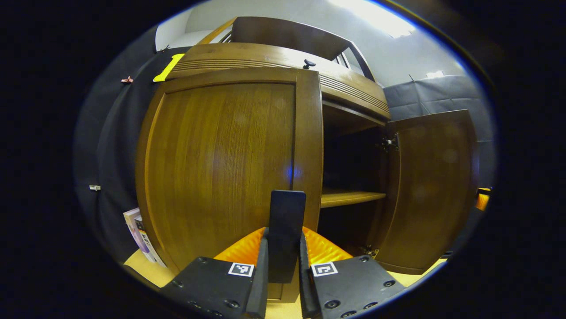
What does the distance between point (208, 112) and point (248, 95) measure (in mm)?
59

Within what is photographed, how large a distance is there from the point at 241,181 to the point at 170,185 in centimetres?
10.4

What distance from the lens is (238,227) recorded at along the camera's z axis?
144 millimetres

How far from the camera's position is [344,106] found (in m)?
0.275

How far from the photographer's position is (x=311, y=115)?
0.535 ft

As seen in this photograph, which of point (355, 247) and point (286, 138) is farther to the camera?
point (355, 247)

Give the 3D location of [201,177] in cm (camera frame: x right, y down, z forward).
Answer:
(-9.5, 2.1, 14.9)

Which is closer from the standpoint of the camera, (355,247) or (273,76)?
(273,76)

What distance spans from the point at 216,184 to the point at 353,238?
0.486 m

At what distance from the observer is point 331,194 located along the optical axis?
33.4 cm

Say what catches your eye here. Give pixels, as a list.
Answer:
- books [141,231]

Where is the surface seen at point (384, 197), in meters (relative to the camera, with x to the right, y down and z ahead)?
(0.285, 0.114, 0.304)

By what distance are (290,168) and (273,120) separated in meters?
0.066

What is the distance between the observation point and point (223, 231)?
0.142 m

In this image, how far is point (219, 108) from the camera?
15.8 cm

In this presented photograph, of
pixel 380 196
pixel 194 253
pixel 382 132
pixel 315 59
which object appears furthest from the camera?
pixel 382 132

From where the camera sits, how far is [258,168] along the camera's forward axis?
0.505 ft

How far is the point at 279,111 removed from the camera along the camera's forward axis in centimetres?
16.3
